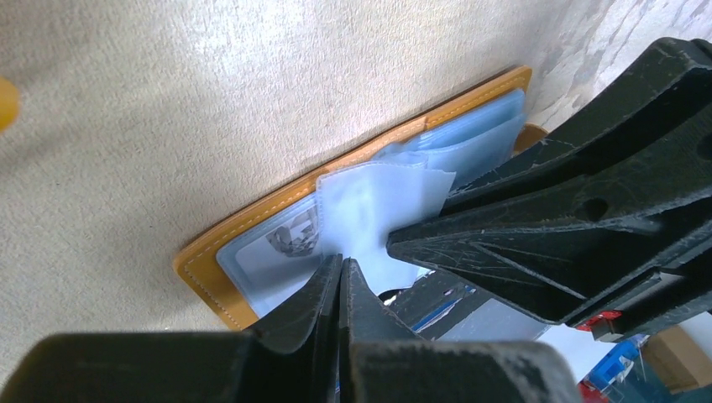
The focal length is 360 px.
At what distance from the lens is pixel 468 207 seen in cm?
15.1

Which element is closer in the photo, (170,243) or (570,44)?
(170,243)

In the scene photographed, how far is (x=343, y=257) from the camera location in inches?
6.01

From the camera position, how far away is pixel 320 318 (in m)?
0.083

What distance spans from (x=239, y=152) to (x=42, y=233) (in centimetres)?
5.1

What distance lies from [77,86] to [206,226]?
0.051 meters

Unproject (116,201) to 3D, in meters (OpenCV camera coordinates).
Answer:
(-0.063, -0.001, 0.092)

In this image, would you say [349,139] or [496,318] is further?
[496,318]

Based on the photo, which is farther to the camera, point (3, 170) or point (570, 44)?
point (570, 44)

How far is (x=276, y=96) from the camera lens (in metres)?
0.101

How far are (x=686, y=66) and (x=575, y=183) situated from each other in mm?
44

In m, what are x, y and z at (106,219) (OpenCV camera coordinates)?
(-0.067, 0.004, 0.093)

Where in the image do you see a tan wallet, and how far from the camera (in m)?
(211, 271), 0.119 m

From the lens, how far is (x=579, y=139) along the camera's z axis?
128 millimetres

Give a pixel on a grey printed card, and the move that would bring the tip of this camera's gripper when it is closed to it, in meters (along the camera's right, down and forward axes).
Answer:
(290, 239), offset (-0.018, -0.012, -0.017)

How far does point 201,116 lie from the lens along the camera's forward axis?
92 mm

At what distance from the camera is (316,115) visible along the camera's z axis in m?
0.113

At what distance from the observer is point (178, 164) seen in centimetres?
9.6

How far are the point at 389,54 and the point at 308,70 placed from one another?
2.9 cm
